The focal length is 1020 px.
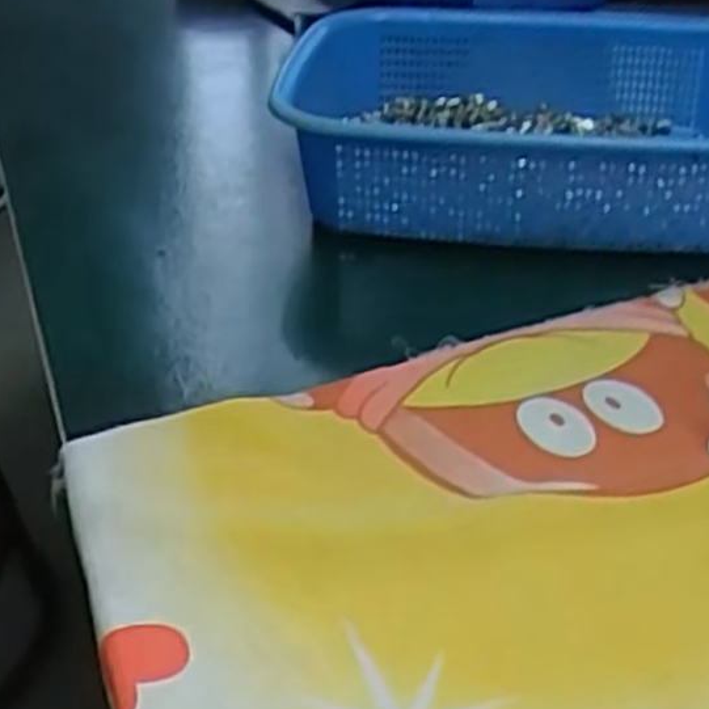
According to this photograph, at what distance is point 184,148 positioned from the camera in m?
0.657

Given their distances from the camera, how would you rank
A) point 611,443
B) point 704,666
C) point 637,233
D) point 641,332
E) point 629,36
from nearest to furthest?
point 704,666, point 611,443, point 641,332, point 637,233, point 629,36

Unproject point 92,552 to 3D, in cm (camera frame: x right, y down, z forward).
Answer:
(-9.3, 7.0, 36.8)

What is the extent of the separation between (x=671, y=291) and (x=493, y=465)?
0.484 feet

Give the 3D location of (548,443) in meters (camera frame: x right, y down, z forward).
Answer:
(0.076, 0.035, 0.401)

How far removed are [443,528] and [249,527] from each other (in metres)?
0.069

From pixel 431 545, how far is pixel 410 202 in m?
0.214

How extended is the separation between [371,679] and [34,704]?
1.034 meters

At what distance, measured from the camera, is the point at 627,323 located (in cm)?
46.5

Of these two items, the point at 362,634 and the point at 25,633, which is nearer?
the point at 362,634

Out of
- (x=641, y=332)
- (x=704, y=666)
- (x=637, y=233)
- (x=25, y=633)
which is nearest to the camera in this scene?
(x=704, y=666)

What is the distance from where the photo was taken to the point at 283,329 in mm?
551

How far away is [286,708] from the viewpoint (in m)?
0.307

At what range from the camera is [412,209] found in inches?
20.46

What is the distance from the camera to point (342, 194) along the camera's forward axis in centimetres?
52.1

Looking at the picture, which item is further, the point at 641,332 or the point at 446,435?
the point at 641,332

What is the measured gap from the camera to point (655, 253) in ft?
1.662

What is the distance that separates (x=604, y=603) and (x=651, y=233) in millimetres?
234

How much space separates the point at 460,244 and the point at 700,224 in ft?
0.393

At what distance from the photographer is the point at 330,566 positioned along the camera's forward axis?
0.350 m

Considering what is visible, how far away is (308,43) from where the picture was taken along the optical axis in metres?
0.567

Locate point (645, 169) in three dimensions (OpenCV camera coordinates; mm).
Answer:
(138, -87, 475)

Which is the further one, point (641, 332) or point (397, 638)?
point (641, 332)
